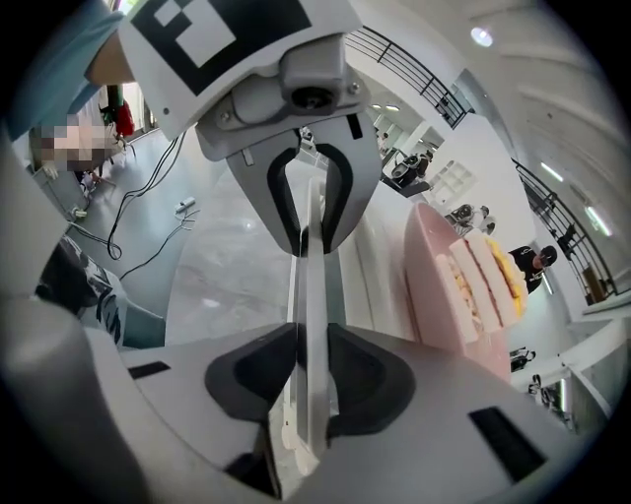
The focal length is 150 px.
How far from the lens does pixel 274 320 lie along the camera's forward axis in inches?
10.96

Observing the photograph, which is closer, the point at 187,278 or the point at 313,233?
the point at 313,233

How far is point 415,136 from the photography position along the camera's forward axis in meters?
3.243

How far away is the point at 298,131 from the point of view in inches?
3.13

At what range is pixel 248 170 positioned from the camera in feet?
0.289

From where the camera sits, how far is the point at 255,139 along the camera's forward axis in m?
0.073

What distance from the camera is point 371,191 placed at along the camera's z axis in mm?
104

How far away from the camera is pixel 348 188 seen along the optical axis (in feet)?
0.340

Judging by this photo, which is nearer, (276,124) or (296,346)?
(276,124)

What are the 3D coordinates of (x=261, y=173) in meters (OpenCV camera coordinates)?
(-0.035, -0.052, 0.091)

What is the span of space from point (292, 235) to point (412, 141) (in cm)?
545.7

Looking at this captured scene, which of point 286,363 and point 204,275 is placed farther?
point 204,275

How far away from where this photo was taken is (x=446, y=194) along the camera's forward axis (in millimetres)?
2953

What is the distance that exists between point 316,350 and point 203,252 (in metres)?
0.327

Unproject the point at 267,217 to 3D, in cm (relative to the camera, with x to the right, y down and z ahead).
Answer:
(-3.8, -2.7, 11.5)

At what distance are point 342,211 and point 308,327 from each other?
0.092 metres

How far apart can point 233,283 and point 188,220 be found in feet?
4.268

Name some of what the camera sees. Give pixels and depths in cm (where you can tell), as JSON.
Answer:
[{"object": "pink plate", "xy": [440, 287]}, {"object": "thin white tray", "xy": [315, 285], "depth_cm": 11.4}]
